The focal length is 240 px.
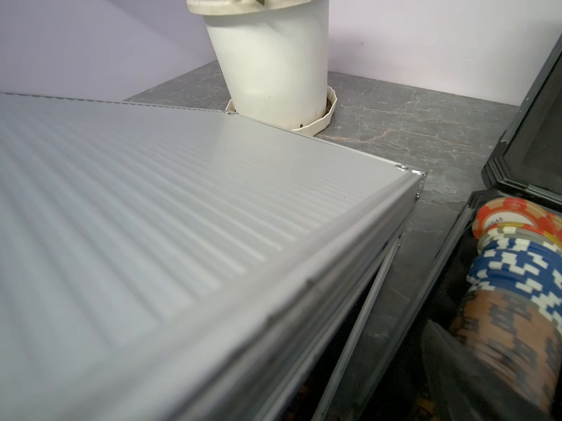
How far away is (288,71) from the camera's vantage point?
0.24 m

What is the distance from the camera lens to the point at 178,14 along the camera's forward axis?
55.5 centimetres

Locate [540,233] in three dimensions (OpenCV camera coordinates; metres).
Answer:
(0.135, 0.011, 0.110)

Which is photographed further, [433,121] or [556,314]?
[433,121]

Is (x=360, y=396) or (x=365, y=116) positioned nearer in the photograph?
(x=360, y=396)

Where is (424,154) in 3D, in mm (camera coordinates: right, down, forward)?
(155, -56, 237)

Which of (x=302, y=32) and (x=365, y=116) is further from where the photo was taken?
(x=365, y=116)

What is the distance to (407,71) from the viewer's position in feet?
1.23

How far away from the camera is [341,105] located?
33.2cm

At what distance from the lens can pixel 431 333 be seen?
7.7cm

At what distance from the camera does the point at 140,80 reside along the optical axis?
55.0cm

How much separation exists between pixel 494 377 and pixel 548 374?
45mm

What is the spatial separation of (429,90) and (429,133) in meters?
0.11

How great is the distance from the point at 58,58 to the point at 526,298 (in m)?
0.68

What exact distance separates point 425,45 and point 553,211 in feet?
1.09

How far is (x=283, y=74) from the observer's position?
24.2cm

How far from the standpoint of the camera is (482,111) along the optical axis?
0.27 m
